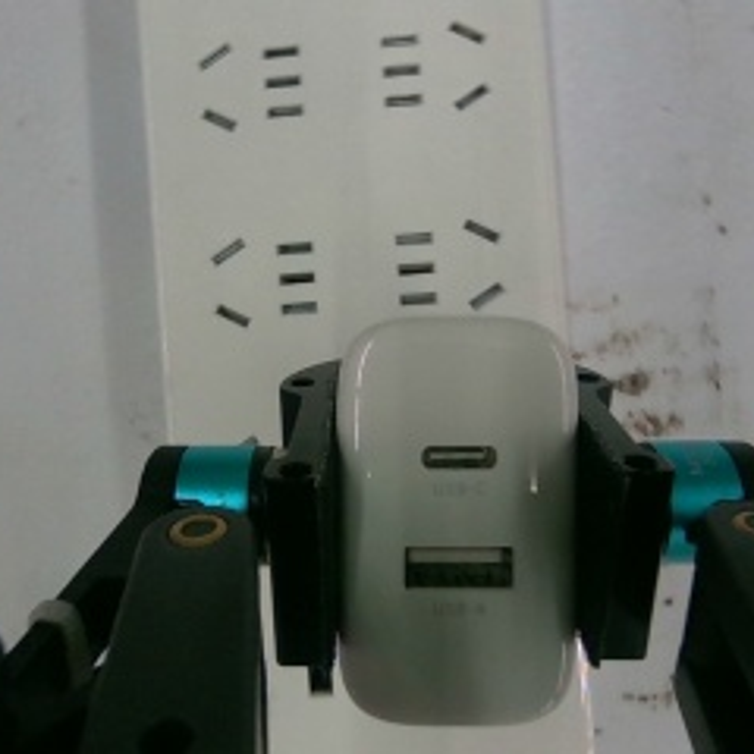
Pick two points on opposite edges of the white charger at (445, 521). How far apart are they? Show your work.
Real size ≈ 2.9 cm
Endpoints: (344, 521), (573, 521)
Size in the image = 573 − 344 = 229 px
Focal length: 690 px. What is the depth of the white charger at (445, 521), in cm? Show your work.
Depth = focal length × real size ÷ size in the image = 690 × 2.9 ÷ 229 = 8.7 cm
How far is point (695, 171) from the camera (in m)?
0.169
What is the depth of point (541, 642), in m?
0.087
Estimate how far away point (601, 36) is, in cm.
17.0
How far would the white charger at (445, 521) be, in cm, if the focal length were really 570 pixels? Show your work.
Depth = focal length × real size ÷ size in the image = 570 × 2.9 ÷ 229 = 7.2 cm
